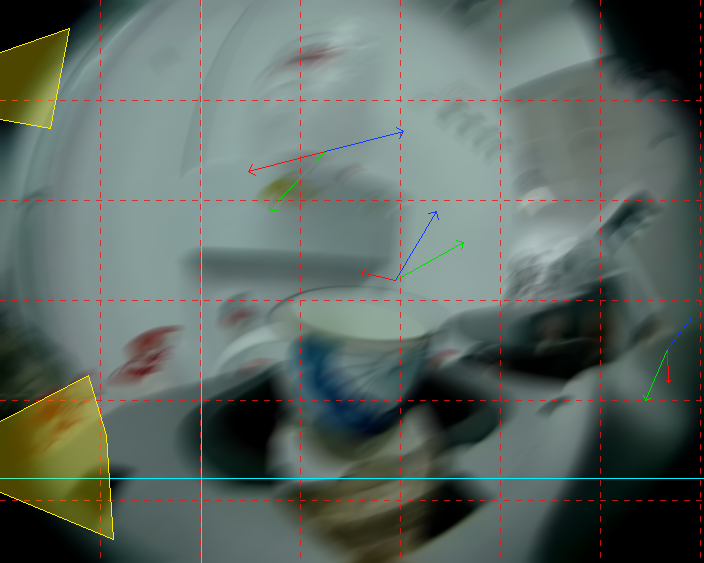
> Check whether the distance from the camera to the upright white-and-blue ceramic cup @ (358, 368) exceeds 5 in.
nope
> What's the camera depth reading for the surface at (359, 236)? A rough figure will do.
8 in
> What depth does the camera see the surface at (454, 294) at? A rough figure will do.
27 in
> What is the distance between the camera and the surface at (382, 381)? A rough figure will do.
2 in
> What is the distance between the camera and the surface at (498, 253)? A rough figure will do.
30 in
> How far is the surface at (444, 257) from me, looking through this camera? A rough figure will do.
24 in
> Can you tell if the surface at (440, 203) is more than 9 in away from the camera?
yep
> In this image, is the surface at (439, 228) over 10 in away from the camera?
yep
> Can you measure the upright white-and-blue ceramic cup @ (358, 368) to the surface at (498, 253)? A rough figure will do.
44 in
